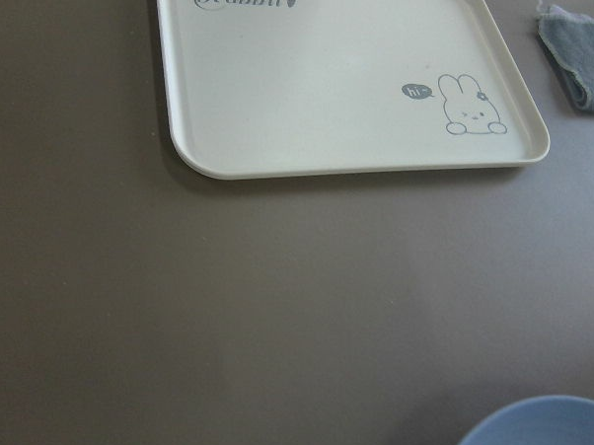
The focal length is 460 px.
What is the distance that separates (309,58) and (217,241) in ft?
0.588

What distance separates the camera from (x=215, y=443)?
23.9cm

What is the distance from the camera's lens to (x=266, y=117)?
33.8 cm

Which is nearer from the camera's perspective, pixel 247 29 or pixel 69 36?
pixel 69 36

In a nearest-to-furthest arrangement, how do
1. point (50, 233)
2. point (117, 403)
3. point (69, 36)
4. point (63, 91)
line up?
point (117, 403) < point (50, 233) < point (63, 91) < point (69, 36)

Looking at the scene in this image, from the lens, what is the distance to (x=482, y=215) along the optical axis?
13.79 inches

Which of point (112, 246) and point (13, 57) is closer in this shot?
point (112, 246)

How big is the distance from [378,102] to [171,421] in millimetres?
276

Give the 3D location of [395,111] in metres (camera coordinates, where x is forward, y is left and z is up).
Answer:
(0.373, -0.080, 0.090)

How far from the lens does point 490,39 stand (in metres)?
0.443

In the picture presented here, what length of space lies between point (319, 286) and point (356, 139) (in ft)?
0.406

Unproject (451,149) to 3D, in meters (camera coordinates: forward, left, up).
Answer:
(0.370, -0.125, 0.059)

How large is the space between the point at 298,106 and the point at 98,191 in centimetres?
15.7

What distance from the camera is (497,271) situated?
0.331m

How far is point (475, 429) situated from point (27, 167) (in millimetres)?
297

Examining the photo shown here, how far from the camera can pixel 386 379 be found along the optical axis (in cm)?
27.6

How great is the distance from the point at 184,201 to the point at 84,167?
0.212 ft

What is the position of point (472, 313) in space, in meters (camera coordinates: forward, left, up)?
(0.311, -0.119, -0.062)

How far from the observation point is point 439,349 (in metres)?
0.293

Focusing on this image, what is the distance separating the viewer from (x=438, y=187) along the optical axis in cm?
35.1

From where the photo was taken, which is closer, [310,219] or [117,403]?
[117,403]

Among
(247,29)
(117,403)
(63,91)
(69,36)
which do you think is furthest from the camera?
(247,29)

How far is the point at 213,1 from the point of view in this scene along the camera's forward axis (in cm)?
37.2
